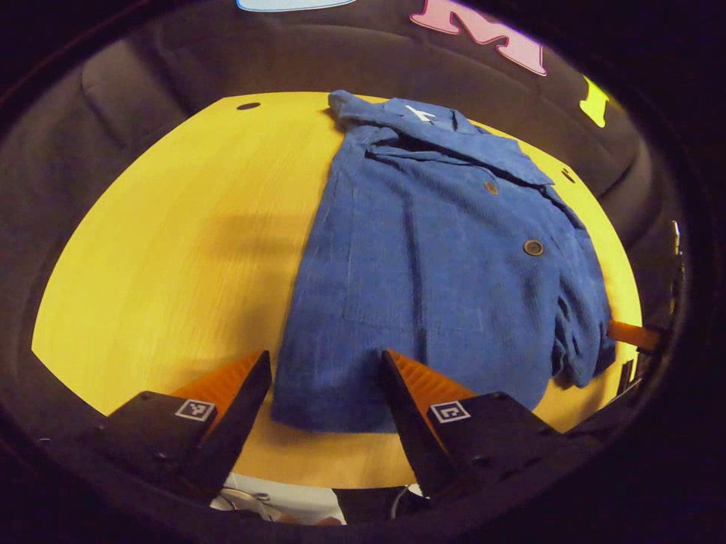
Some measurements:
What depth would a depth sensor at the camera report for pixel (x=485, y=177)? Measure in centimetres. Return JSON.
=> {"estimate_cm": 28.5}
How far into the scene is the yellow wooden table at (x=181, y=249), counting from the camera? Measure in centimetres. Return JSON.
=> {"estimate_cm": 18.0}
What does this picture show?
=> A blue corduroy shirt with round buttons lies partly folded on a yellow wooden table, with black and orange gripper jaws in front of it.
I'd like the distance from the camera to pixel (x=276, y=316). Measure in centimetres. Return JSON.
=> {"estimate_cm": 16.5}
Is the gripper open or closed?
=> The gripper is open, with its two jaws apart.
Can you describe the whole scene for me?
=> A wide, round-edged camera view looks over a light yellow wooden table with a blue corduroy garment laid across it. Two black jaws with orange inner parts and small square black-and-white markers reach in from the bottom, and another orange tip shows at the right. Dark fabric surrounds the table, with colourful letter shapes along the top.
